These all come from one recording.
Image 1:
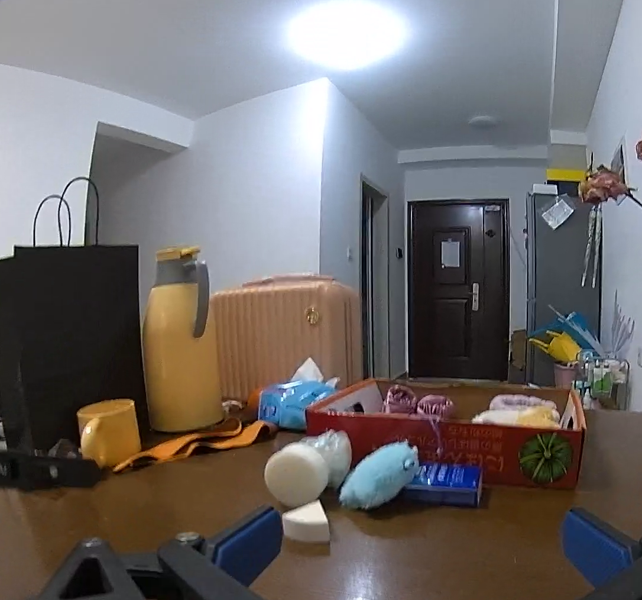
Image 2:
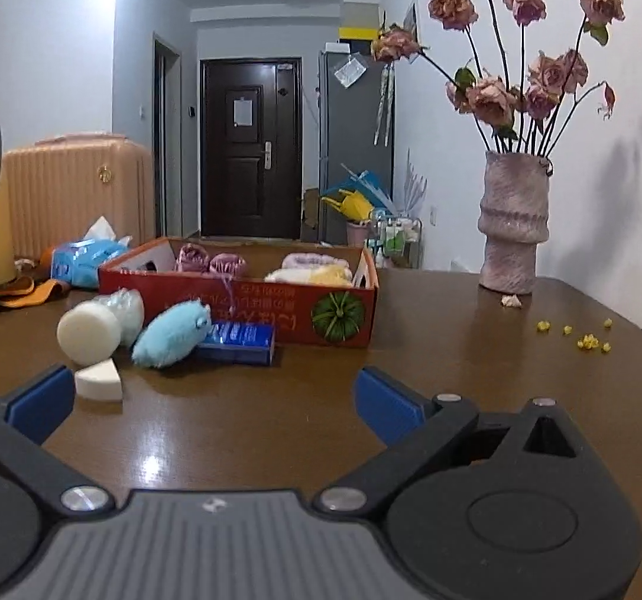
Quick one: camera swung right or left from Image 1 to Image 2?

right

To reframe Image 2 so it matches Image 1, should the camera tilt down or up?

up

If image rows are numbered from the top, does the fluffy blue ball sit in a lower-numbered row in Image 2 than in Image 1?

yes

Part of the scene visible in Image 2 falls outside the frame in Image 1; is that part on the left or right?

right

